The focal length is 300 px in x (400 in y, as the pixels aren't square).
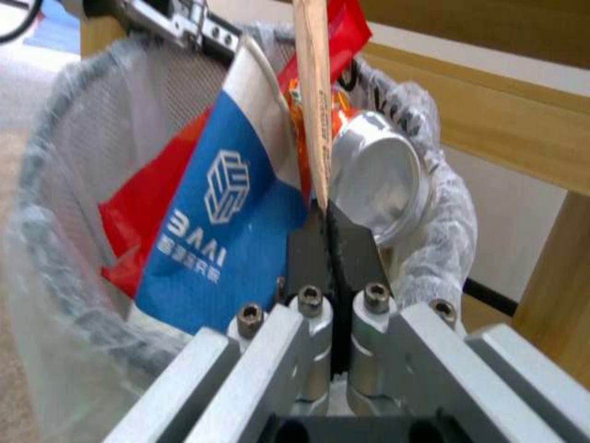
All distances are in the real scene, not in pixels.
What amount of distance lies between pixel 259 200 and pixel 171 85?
127 millimetres

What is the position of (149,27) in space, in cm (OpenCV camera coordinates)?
(-10.2, -10.1, 20.5)

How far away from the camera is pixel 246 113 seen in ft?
0.448

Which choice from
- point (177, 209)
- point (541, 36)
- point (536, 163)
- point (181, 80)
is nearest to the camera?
point (177, 209)

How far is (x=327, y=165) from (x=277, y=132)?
0.035m

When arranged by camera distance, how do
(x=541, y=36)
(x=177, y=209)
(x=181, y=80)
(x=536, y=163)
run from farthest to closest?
1. (x=541, y=36)
2. (x=536, y=163)
3. (x=181, y=80)
4. (x=177, y=209)

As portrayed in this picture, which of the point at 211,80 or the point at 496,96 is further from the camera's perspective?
the point at 496,96

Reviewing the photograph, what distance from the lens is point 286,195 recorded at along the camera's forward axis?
0.517 feet

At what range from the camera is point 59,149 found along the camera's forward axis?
15.4 centimetres

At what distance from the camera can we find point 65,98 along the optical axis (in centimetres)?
16.1

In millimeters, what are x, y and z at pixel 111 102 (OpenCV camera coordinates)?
(-119, -58, 192)

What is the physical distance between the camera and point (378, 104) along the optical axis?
0.223 meters

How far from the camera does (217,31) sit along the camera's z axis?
219 millimetres

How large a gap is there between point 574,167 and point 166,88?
49.7cm

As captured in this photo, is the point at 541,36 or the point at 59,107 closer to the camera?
the point at 59,107

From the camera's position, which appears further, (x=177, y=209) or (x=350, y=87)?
(x=350, y=87)

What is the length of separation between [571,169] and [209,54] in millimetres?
465

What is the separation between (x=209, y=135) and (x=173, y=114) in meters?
0.126

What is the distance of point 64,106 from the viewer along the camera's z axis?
160mm

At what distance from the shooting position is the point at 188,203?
12.3 cm

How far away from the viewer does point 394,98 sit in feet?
0.672

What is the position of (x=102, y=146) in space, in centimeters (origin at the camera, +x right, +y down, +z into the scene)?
(-12.2, -3.5, 18.7)
